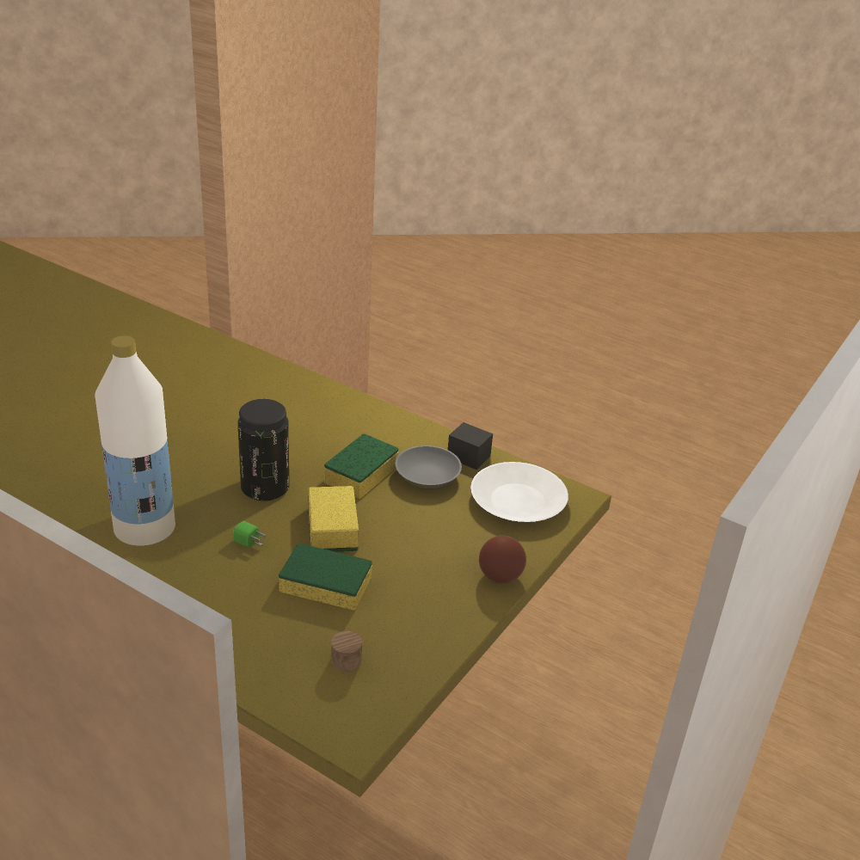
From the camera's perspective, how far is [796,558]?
1154 mm

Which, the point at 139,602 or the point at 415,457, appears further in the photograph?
the point at 415,457

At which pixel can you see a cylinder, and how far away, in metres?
(346, 651), 1.341 metres

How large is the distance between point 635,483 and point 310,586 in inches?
68.76

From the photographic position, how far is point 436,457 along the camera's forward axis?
5.677ft

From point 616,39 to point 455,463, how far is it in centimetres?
282.8

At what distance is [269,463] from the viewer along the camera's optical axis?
62.51 inches

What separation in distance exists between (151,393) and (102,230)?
9.649 feet

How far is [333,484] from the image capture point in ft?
5.460

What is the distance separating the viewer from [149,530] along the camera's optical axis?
152.0cm

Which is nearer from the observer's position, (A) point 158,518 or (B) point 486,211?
(A) point 158,518

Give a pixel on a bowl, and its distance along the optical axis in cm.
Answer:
[428,466], 172.4 cm

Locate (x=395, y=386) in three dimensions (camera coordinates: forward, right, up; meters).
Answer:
(3.374, -0.110, 0.137)

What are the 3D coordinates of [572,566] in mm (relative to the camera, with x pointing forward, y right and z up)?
(2720, 362, -347)

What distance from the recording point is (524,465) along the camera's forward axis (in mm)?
1713

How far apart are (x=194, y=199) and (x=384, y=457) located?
2731mm

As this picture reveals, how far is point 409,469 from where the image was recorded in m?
1.712

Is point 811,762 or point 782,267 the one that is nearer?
point 811,762

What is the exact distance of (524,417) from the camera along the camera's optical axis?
128.83 inches
